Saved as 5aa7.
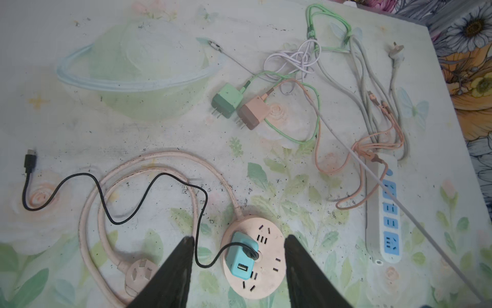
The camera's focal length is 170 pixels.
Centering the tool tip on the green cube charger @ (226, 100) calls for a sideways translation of two centimetres left.
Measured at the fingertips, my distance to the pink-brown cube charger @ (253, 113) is twenty-four centimetres.
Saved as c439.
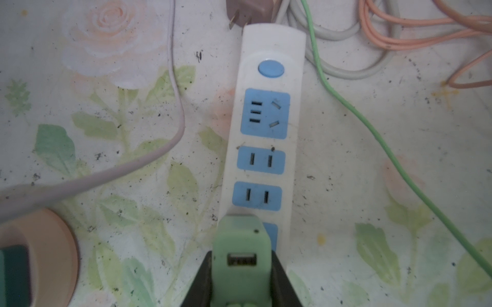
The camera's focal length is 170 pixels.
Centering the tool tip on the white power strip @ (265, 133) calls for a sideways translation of two centimetres right.
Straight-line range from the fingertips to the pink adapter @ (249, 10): eighteen centimetres.
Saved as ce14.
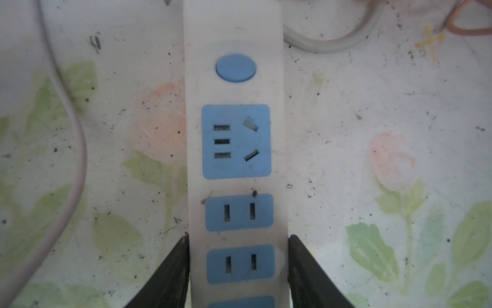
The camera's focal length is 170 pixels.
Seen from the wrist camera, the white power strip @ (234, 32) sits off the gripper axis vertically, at ten centimetres up.
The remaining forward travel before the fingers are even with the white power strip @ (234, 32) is four centimetres.
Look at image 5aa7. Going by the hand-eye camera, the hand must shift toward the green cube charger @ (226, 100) up.
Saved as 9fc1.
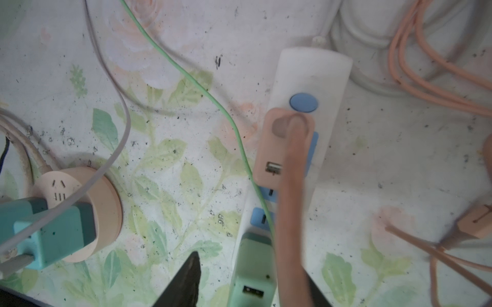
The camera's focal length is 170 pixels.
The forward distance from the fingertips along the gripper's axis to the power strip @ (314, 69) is seven centimetres.
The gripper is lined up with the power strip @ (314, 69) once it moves five centimetres right and nine centimetres up.
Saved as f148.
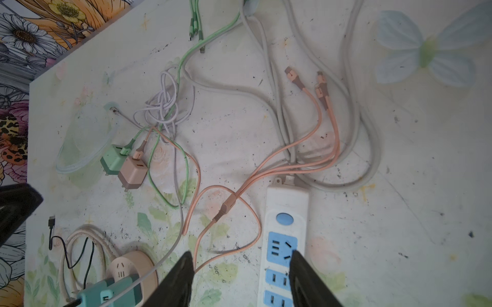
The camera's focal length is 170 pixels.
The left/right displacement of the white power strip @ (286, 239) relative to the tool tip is six centimetres right.
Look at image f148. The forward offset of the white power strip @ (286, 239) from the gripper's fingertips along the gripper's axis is eight centimetres.
